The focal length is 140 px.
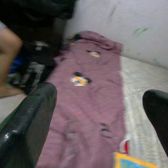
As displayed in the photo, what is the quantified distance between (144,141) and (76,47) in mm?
870

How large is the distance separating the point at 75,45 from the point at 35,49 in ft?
1.049

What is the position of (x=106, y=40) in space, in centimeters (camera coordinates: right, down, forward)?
(21.3, -40.6, 131.9)

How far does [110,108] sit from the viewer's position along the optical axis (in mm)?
649

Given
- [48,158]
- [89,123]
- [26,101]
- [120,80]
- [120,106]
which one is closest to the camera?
[26,101]

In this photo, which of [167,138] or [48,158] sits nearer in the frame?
[167,138]

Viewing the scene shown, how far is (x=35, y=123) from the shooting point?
2.69 inches

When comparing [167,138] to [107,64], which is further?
[107,64]

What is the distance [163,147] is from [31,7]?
3.492ft

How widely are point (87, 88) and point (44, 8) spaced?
1.952 feet

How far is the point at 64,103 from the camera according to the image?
609 millimetres

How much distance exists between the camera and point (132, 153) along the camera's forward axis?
495 millimetres

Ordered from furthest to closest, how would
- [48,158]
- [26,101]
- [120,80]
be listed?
[120,80] → [48,158] → [26,101]

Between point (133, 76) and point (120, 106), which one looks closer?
point (120, 106)

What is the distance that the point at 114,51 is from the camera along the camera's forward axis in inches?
51.51

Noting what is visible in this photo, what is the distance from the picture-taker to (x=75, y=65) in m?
0.929

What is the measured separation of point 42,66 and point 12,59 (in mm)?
209

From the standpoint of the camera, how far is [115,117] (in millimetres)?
598

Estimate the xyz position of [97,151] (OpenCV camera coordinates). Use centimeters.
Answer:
(3.9, 19.7, 41.7)

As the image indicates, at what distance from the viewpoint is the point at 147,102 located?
96 millimetres

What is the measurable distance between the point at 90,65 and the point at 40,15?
0.464 metres

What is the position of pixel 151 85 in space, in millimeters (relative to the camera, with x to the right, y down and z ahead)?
(493, 12, 1018)

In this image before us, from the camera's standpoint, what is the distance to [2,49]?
2.939 ft
